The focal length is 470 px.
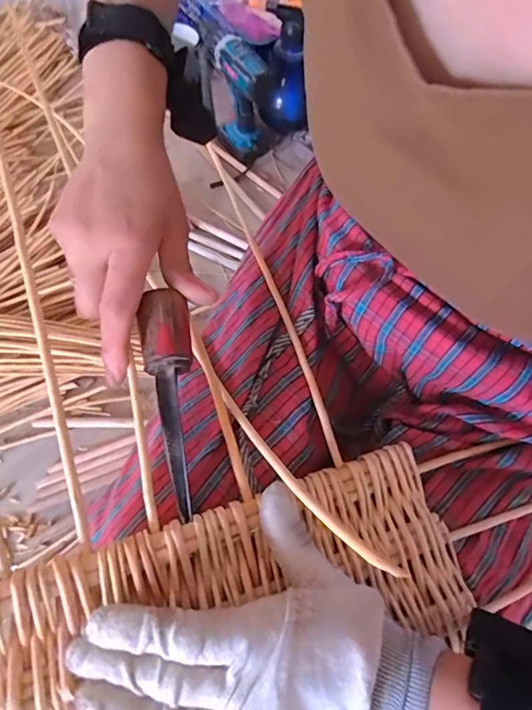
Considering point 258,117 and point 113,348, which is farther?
point 258,117

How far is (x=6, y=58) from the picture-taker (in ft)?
3.52

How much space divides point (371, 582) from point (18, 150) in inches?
41.77

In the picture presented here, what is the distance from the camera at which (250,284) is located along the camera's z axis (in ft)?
1.33

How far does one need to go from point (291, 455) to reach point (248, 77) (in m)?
0.78

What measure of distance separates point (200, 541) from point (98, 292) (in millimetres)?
166

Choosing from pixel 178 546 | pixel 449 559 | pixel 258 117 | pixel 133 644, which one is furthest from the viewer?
pixel 258 117

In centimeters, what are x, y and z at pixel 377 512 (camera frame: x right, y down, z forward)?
(7.7, 10.8, 32.1)

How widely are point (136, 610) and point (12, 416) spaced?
2.269ft

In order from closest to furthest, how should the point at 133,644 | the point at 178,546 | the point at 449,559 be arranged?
the point at 133,644 → the point at 178,546 → the point at 449,559

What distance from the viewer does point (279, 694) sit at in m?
0.23

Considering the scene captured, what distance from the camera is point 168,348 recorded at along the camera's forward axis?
29.8 cm

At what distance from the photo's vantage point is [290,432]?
0.33 m

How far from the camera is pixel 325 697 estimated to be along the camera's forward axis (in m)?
0.24

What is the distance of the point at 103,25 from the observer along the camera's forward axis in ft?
0.99

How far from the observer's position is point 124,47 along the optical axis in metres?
0.31

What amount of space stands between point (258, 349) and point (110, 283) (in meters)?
0.12

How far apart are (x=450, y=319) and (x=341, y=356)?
9.1 centimetres

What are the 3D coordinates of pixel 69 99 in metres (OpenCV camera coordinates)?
(-0.443, -0.573, 1.053)

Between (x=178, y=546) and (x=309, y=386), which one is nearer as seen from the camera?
(x=178, y=546)

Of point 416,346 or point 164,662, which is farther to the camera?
point 416,346

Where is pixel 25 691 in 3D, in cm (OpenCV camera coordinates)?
(-12.4, 17.3, 24.1)

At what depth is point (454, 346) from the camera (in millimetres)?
329
